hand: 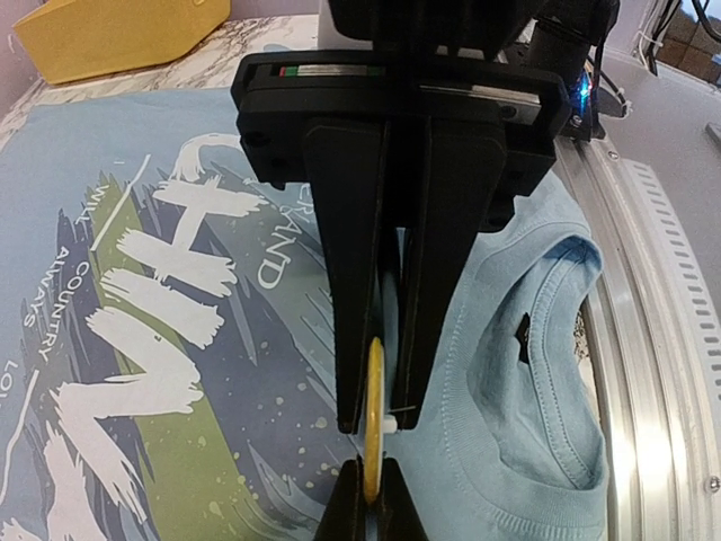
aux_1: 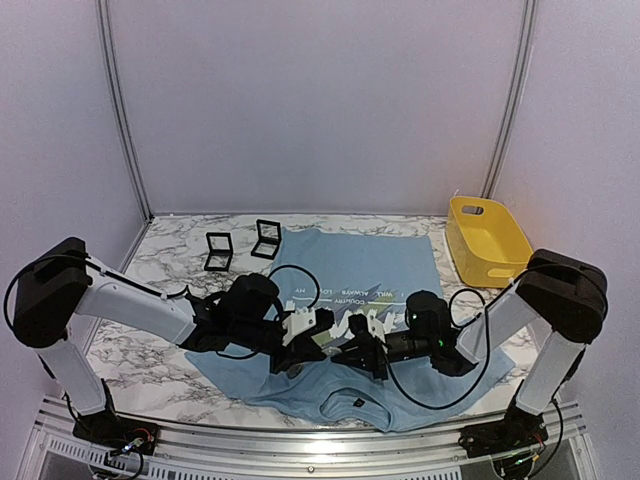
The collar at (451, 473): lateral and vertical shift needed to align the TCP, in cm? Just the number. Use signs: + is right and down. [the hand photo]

[+3.6, +5.5]

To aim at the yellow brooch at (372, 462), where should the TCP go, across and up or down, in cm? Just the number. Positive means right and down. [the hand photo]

[+0.0, -1.6]

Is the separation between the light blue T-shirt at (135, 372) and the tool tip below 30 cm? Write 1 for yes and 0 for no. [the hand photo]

1

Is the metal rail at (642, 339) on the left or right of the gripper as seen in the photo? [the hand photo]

right

